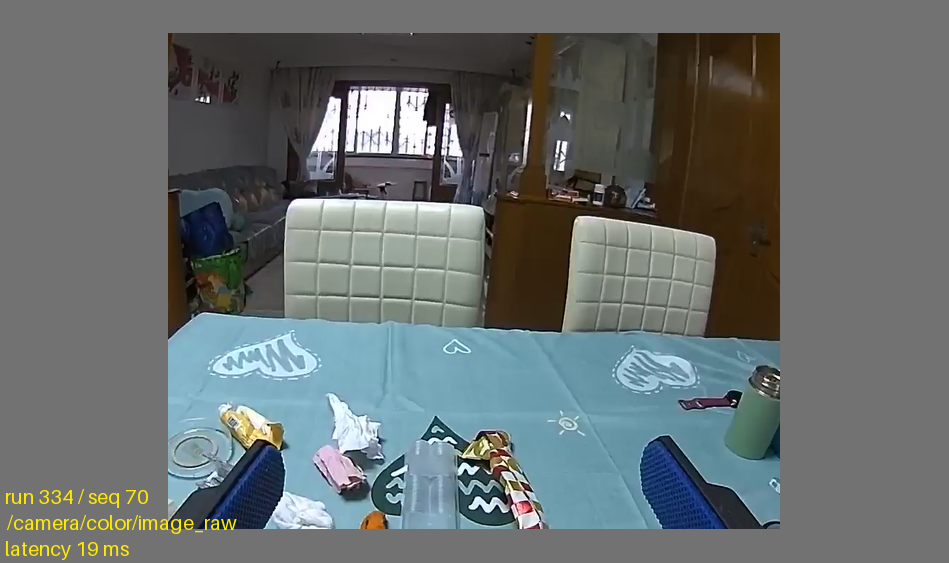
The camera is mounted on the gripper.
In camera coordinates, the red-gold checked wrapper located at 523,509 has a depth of 30 centimeters.
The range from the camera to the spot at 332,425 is 44 centimeters.
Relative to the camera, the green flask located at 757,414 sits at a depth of 42 centimeters.
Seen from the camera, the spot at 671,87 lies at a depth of 207 centimeters.
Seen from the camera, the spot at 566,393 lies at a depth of 57 centimeters.
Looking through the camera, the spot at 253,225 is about 350 centimeters away.
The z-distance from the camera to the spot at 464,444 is 44 centimeters.
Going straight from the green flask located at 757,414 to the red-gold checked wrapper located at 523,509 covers 33 centimeters.
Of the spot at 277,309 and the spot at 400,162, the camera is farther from the spot at 400,162.
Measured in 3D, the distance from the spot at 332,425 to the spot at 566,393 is 31 centimeters.
